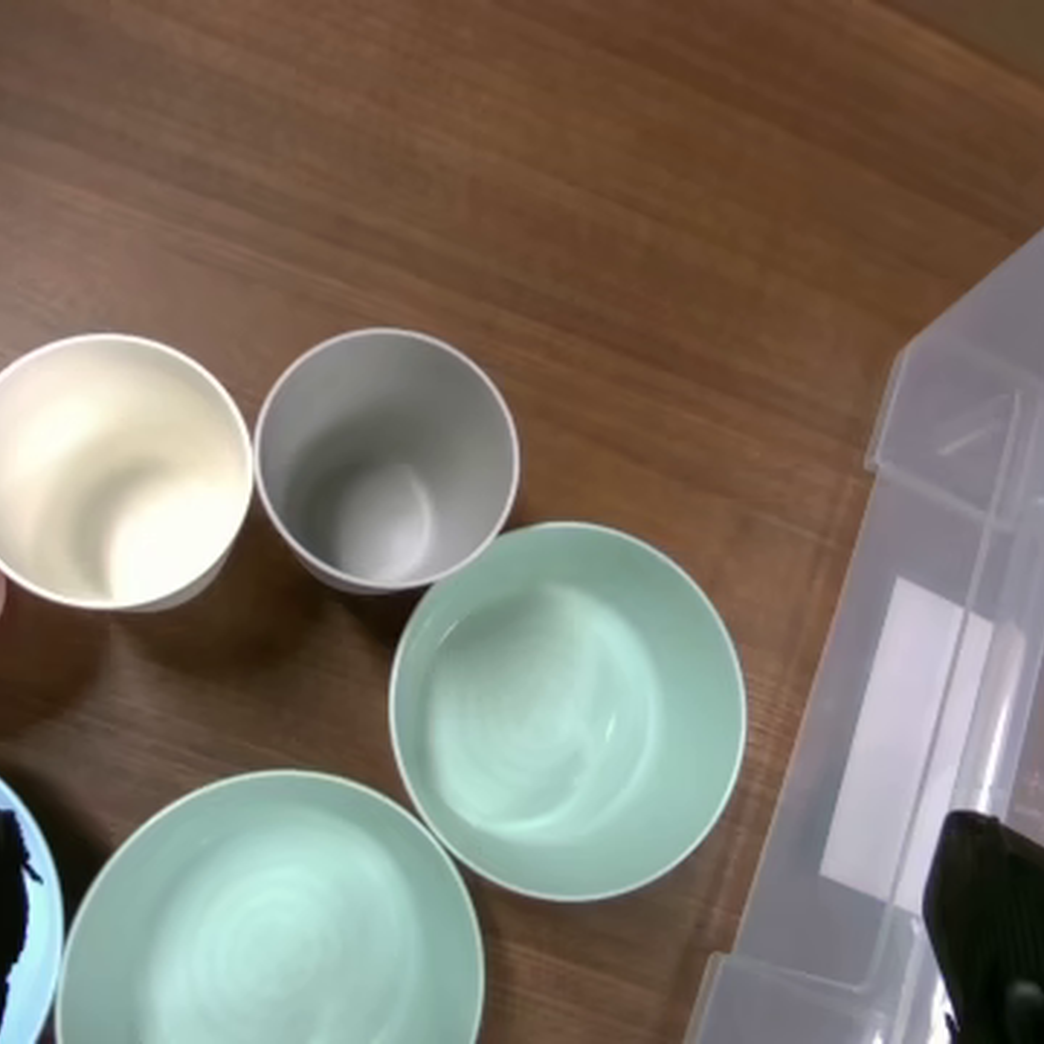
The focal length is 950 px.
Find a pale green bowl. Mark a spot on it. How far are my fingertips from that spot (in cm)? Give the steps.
Where the fingertips would meet: at (471, 858), depth ~ 9.5 cm
Pale green bowl: at (569, 685), depth ~ 34.9 cm
Ahead = object depth - fingertip depth = 34.9 - 9.5 = 25.4 cm
Right of the fingertips ~ 3.4 cm
Down from the fingertips ~ 2.6 cm
Straight-line distance = sqrt(ahead**2 + right**2 + down**2) = sqrt(25.4**2 + 3.4**2 + 2.6**2) = 25.8 cm
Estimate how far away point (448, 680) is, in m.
0.341
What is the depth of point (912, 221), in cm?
43.2
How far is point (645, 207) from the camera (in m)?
0.406
